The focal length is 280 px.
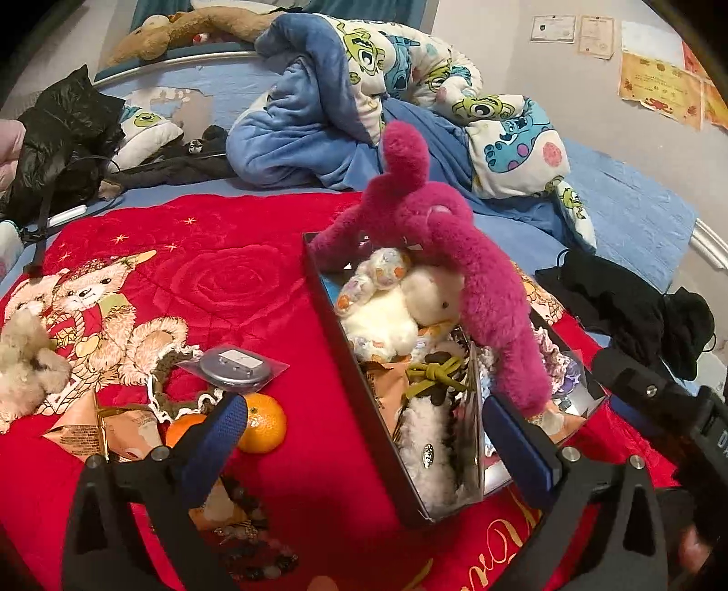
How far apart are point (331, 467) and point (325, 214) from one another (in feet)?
1.40

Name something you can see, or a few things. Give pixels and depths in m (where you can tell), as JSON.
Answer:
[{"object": "rumpled blue quilt", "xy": [319, 114], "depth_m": 0.576}, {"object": "bead string", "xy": [285, 562]}, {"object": "black box", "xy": [346, 364], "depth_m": 0.199}, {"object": "white plush", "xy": [386, 318], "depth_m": 0.198}, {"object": "bagged disc", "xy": [236, 365], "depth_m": 0.186}, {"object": "clear flat packet", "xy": [470, 423]}]

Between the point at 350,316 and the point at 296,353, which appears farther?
the point at 296,353

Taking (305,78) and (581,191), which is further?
(581,191)

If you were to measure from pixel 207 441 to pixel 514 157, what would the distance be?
0.90 metres

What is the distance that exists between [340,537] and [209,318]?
0.22 meters

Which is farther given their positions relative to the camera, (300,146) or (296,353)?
(300,146)

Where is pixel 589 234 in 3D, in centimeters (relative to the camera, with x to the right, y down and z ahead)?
(73.1, -25.1, 66.1)

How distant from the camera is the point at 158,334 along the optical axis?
0.21 metres

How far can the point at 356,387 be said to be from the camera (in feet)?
0.60

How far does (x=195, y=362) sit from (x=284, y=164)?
56.3cm

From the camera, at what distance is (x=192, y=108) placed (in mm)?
720

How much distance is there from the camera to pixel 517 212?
2.511 ft

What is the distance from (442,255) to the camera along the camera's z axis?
0.586ft

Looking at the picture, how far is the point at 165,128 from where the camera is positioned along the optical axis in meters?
0.67

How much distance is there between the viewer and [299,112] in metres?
0.55

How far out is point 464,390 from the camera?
0.490 feet

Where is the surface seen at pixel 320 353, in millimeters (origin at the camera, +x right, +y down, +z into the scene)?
(-38, 36, 235)
